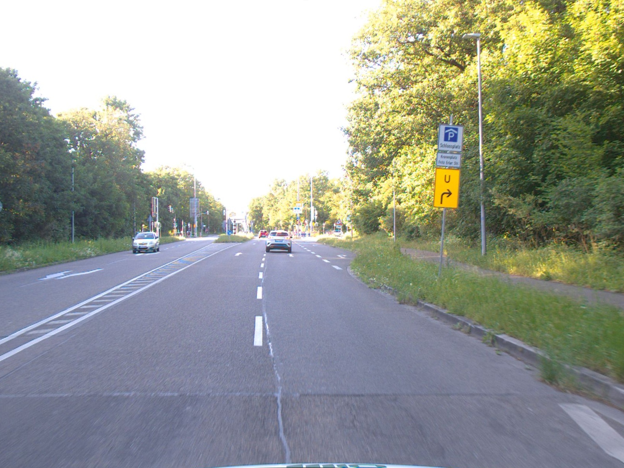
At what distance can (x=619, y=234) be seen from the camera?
16.4 metres

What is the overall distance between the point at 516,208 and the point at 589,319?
15.6 m

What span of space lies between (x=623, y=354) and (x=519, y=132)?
18993 mm

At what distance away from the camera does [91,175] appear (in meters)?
65.7

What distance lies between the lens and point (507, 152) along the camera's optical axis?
2307cm

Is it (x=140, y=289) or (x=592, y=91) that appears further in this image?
(x=592, y=91)

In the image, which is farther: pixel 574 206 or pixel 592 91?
pixel 592 91

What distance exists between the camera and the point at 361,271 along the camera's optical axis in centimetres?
2159

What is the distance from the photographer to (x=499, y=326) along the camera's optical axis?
926 cm

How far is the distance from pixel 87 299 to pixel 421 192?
120 feet

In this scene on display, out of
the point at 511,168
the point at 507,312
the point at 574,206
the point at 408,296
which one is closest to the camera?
the point at 507,312

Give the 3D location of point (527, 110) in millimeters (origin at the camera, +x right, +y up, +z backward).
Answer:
(8445, 4634, -24836)

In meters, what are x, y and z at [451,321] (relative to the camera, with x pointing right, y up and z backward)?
(2.48, -1.48, -11.22)

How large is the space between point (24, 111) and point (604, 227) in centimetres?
4134

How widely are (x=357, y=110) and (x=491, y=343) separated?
2934 cm

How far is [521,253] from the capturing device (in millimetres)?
22204

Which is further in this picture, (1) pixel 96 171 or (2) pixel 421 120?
(1) pixel 96 171

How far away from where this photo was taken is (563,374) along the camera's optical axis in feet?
21.7

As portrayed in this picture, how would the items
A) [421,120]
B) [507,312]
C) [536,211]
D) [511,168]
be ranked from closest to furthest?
[507,312]
[536,211]
[511,168]
[421,120]

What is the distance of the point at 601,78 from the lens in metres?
21.9

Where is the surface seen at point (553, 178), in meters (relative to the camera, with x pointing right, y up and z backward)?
(8.45, 1.84, -22.10)

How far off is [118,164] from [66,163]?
27031 mm

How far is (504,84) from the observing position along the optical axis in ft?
81.9
